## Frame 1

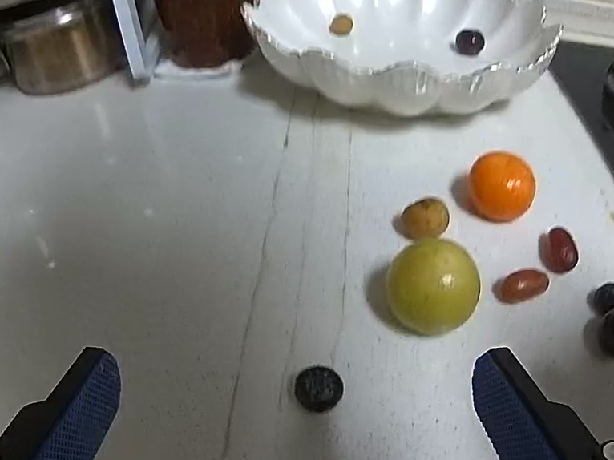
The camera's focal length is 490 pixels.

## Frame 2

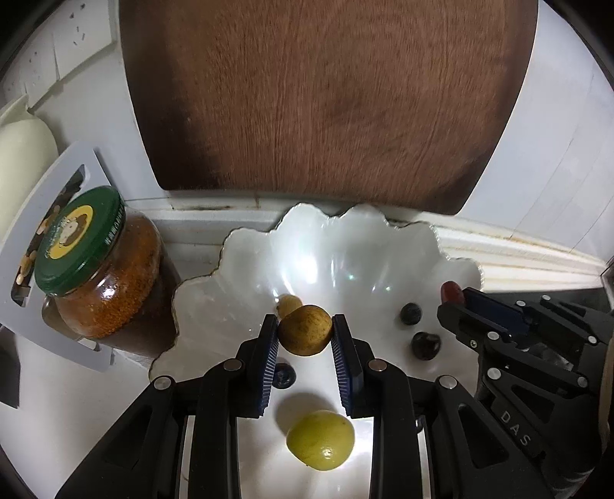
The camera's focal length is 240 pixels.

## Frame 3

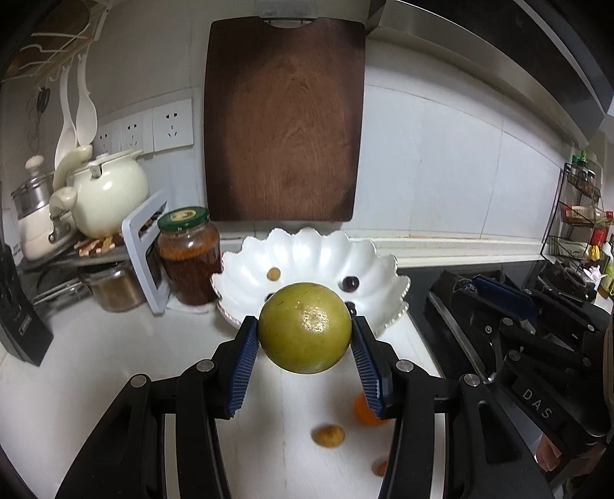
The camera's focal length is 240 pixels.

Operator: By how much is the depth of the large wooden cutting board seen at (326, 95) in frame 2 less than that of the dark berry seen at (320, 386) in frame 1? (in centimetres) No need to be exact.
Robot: 10
